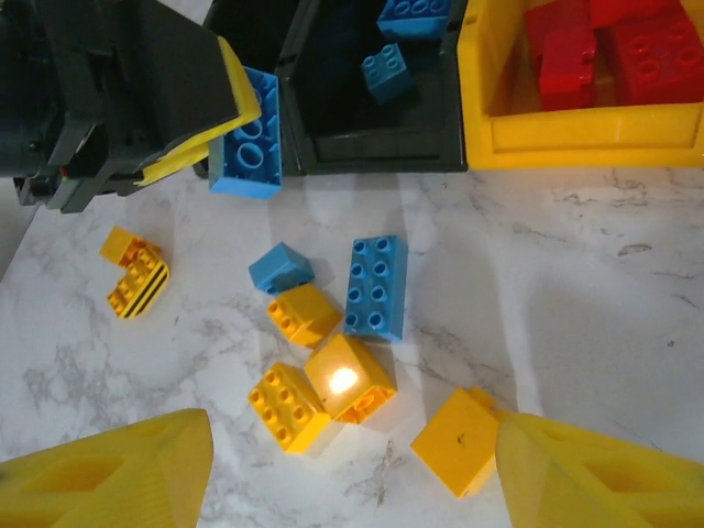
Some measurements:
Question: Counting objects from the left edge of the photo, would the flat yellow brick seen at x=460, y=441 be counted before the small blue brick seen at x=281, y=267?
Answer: No

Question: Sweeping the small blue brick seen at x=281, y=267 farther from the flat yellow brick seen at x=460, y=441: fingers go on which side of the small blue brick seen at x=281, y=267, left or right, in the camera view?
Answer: Right

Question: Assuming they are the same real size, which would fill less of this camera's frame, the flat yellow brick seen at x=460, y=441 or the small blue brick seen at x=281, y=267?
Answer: The small blue brick

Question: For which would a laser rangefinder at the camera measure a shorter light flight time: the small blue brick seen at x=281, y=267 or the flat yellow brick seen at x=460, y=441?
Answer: The flat yellow brick

